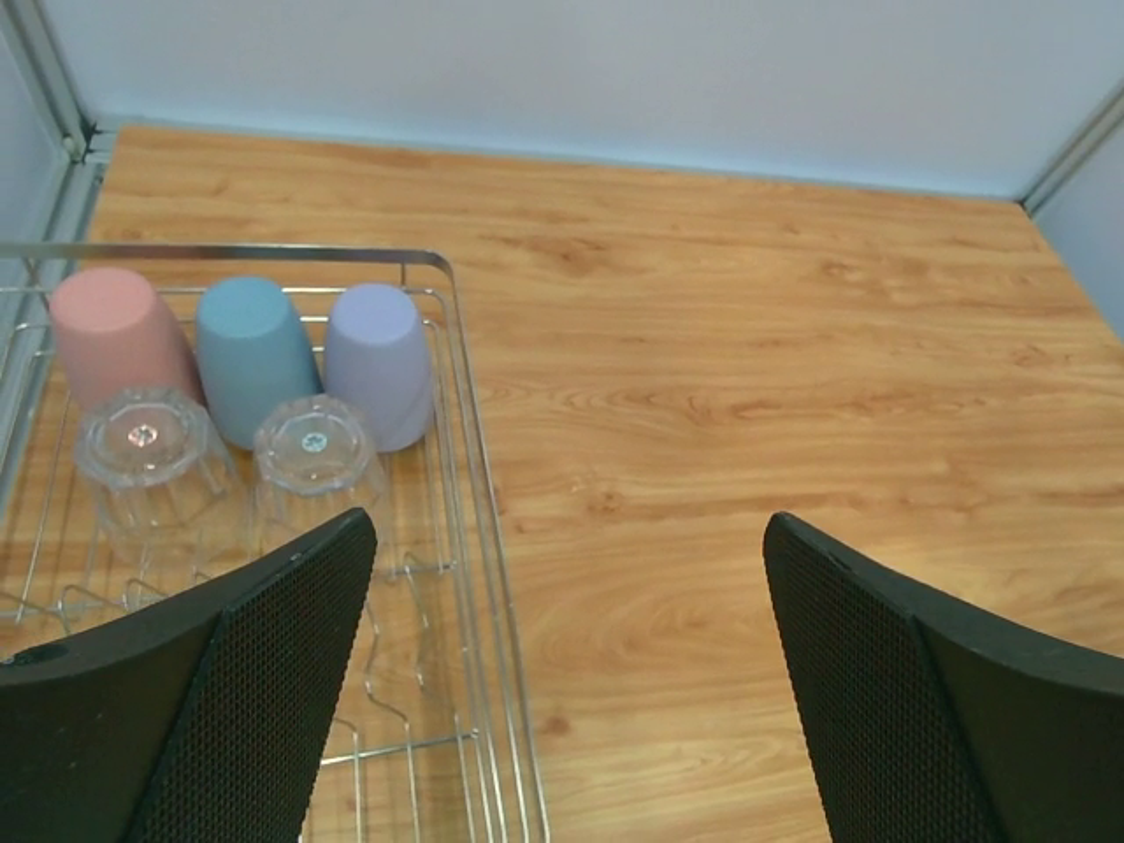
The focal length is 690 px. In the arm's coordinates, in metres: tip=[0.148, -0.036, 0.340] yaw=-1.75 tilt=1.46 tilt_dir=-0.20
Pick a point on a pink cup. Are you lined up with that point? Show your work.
Pink cup: at (118, 334)
Where the gripper would land if it went straight down: (460, 758)
Gap right in the picture ≈ -0.221 m
Gap up in the picture ≈ 0.190 m
Picture right, in the arm's axes = (cos(yaw), sin(yaw)) = (cos(-1.75), sin(-1.75)) = (-0.178, -0.984)
Picture up, in the arm's axes = (-sin(yaw), cos(yaw)) = (0.984, -0.178)
Move = gap right * picture right + gap up * picture up = -0.221 * (-0.178, -0.984) + 0.190 * (0.984, -0.178) = (0.226, 0.184) m
New position = tip + move = (0.148, -0.036) + (0.226, 0.184) = (0.374, 0.148) m
Distance to move = sqrt(0.226^2 + 0.184^2) = 0.291 m
Lined up (within 0.02 m)? 0.291 >= 0.02, so no
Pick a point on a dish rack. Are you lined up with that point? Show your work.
Dish rack: at (431, 742)
Where the gripper would land if it went straight down: (460, 758)
Gap right in the picture ≈ -0.019 m
Gap up in the picture ≈ 0.008 m
Picture right, in the arm's axes = (cos(yaw), sin(yaw)) = (cos(-1.75), sin(-1.75)) = (-0.178, -0.984)
Picture up, in the arm's axes = (-sin(yaw), cos(yaw)) = (0.984, -0.178)
Move = gap right * picture right + gap up * picture up = -0.019 * (-0.178, -0.984) + 0.008 * (0.984, -0.178) = (0.011, 0.017) m
New position = tip + move = (0.148, -0.036) + (0.011, 0.017) = (0.159, -0.019) m
Distance to move = sqrt(0.011^2 + 0.017^2) = 0.02025 m
Lined up (within 0.02 m)? 0.02025 >= 0.02, so no
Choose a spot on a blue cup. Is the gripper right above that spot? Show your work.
Blue cup: at (252, 341)
Where the gripper would land if it went straight down: (460, 758)
Gap right in the picture ≈ -0.151 m
Gap up in the picture ≈ 0.198 m
Picture right, in the arm's axes = (cos(yaw), sin(yaw)) = (cos(-1.75), sin(-1.75)) = (-0.178, -0.984)
Picture up, in the arm's axes = (-sin(yaw), cos(yaw)) = (0.984, -0.178)
Move = gap right * picture right + gap up * picture up = -0.151 * (-0.178, -0.984) + 0.198 * (0.984, -0.178) = (0.222, 0.113) m
New position = tip + move = (0.148, -0.036) + (0.222, 0.113) = (0.370, 0.077) m
Distance to move = sqrt(0.222^2 + 0.113^2) = 0.249 m
Lined up (within 0.02 m)? 0.249 >= 0.02, so no
